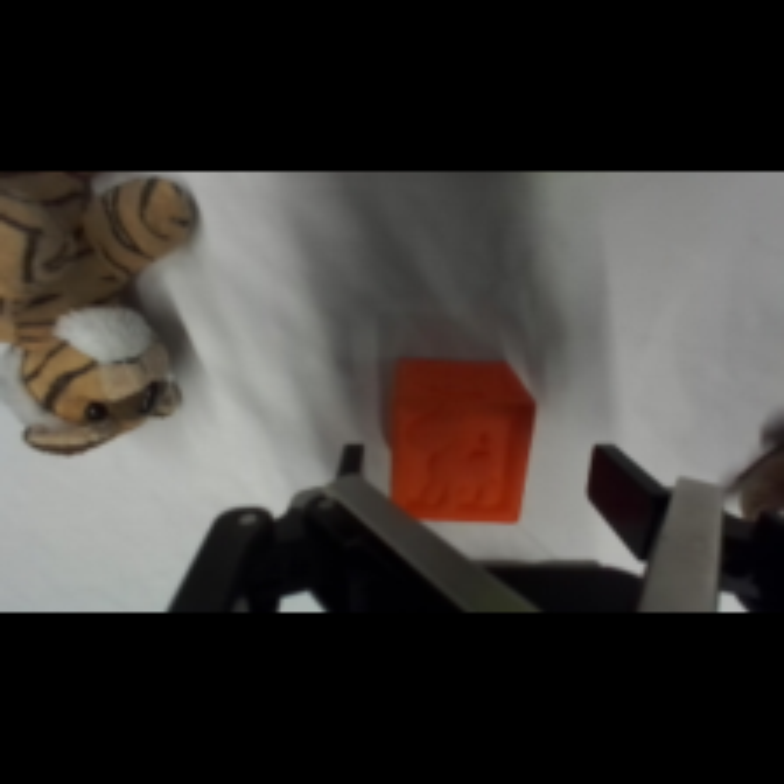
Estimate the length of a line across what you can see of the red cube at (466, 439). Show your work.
Physical size ≈ 5.6 cm
Opposite edges: (390, 439), (530, 439)
Size in pixels = 530 − 390 = 140 px
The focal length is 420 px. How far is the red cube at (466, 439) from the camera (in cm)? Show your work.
Depth = focal length × physical size ÷ size in pixels = 420 × 5.6 ÷ 140 = 16.8 cm
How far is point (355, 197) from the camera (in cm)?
18.1
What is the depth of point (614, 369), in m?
0.204
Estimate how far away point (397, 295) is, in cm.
19.6
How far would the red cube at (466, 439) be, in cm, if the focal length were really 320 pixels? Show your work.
Depth = focal length × physical size ÷ size in pixels = 320 × 5.6 ÷ 140 = 12.8 cm
